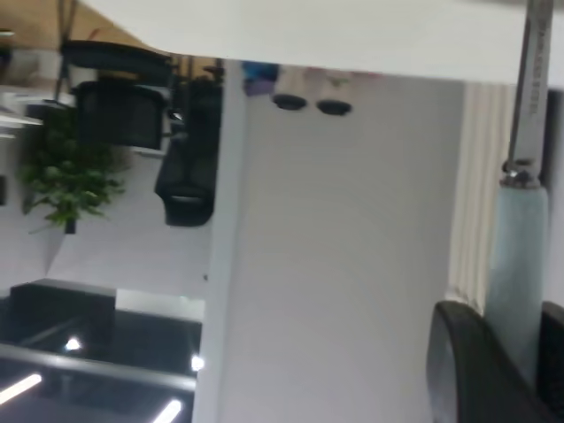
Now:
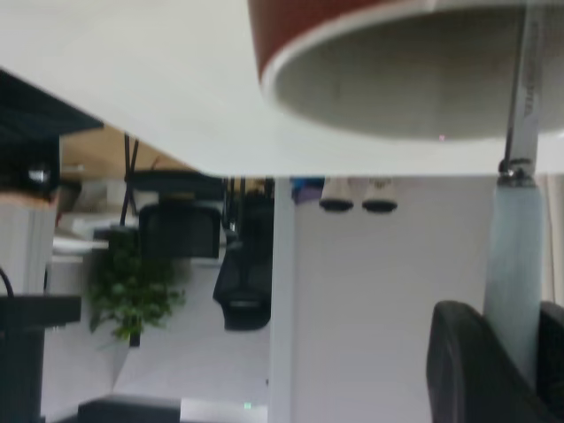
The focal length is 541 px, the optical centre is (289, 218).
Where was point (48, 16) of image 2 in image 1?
out of view
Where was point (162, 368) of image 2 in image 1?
[98, 255]
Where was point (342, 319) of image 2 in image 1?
[285, 220]
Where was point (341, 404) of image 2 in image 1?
[277, 300]
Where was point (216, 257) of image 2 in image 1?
[158, 147]
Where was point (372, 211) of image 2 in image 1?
[325, 112]
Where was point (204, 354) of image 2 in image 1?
[143, 244]
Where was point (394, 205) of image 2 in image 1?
[349, 108]
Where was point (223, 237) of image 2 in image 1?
[167, 126]
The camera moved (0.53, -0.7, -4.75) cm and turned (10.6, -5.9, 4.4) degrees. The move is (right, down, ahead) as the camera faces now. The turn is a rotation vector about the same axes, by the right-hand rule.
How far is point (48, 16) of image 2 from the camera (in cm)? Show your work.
In image 1: out of view, so can't triangulate
Estimated depth ≈ 26.6 cm
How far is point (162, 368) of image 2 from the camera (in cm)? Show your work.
In image 1: (98, 255)
Lens distortion: small
Without the rotation = (98, 255) rotated by (-10.6, 5.9, -4.4) degrees = (161, 368)
Disparity in x = 161 - 162 = -1 px, too small to triangulate
Estimated depth ≈ 548.4 cm
